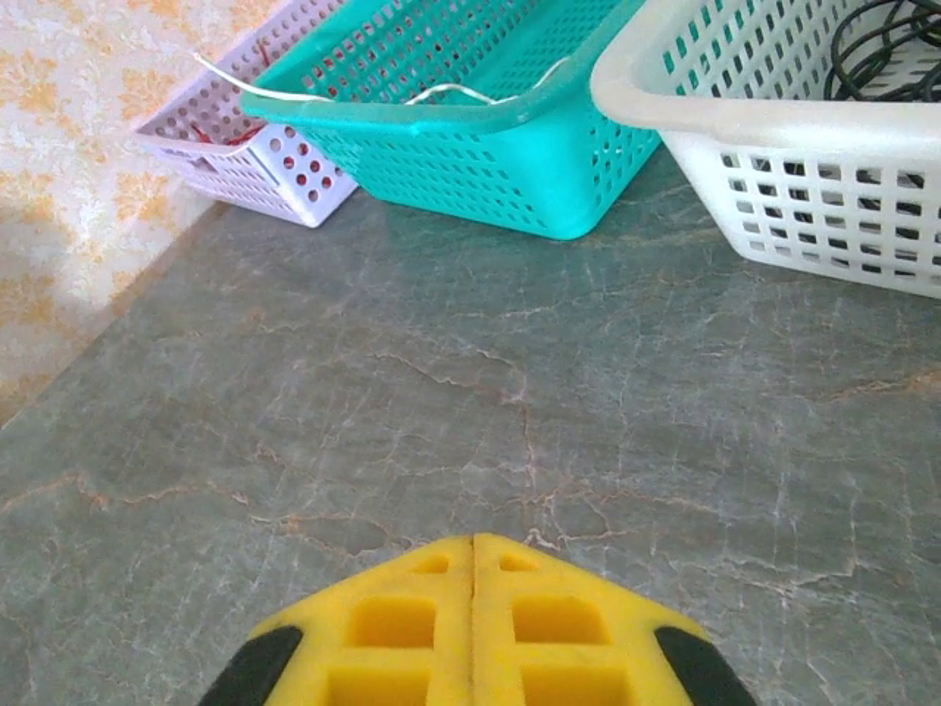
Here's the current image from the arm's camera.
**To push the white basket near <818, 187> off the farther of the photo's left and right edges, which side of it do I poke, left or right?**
right

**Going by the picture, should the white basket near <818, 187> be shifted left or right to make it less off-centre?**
left

